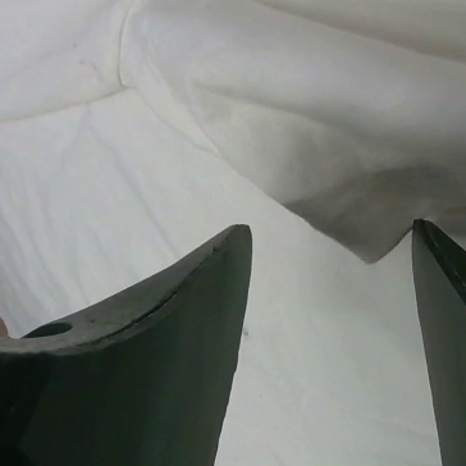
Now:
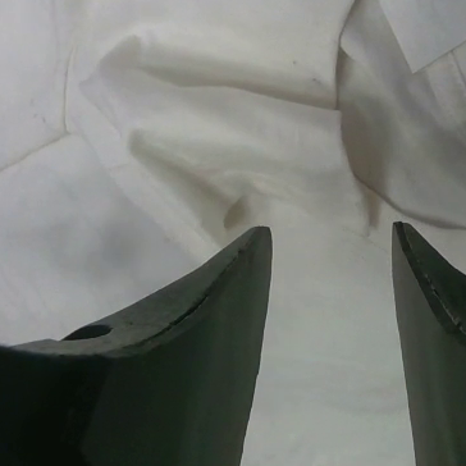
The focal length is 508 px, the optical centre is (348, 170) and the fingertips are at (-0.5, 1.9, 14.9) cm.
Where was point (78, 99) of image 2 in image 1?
[129, 41]
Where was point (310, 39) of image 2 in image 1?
out of view
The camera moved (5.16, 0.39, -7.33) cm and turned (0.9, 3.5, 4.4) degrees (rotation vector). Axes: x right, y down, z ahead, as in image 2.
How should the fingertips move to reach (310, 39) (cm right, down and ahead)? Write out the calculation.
Match in image 1: out of view, so can't triangulate
Estimated depth: about 17.9 cm
Right of the camera = (x - centre x) * depth / focal length = (310 - 348) * 17.9 / 508 = -1.3 cm
Down from the camera = (y - centre y) * depth / focal length = (39 - 170) * 17.9 / 508 = -4.6 cm
Offset = (right, down, depth) - fingertips = (-1.3, -4.6, 17.9) - (-0.5, 1.9, 14.9) = (-0.8, -6.5, 3.0) cm
Is that point where the fingertips would close? no
